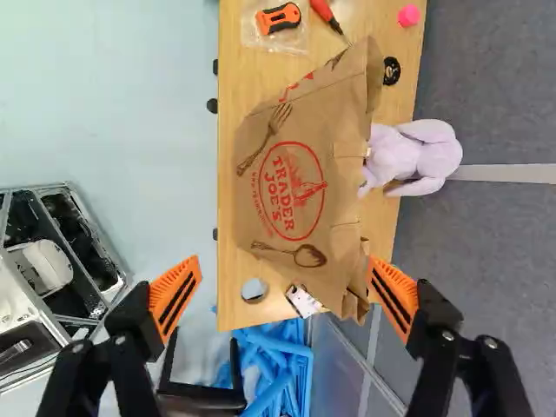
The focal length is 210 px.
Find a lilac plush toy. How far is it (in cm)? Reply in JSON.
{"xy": [420, 152], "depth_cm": 55.1}
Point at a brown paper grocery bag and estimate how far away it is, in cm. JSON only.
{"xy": [300, 147], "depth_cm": 34.5}
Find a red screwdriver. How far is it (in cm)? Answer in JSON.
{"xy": [325, 12], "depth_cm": 49.5}
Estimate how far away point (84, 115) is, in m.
0.92
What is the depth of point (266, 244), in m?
0.45
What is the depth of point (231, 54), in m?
0.46
